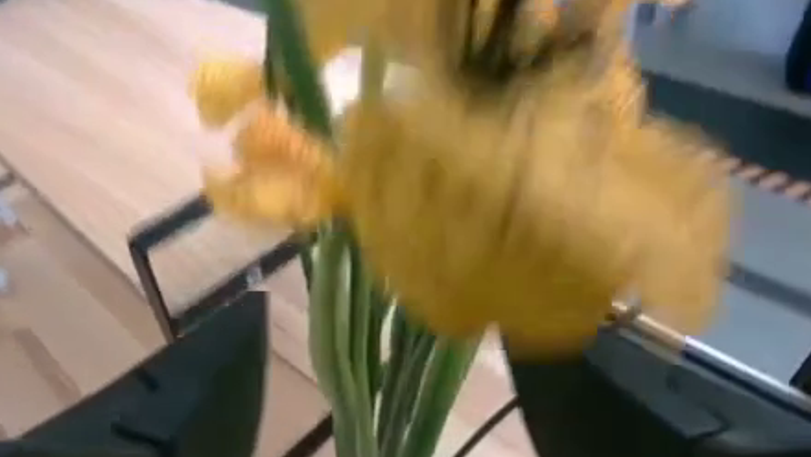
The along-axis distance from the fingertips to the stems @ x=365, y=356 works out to 6 millimeters.
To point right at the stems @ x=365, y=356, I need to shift 6 millimeters to the left and 12 millimeters down.
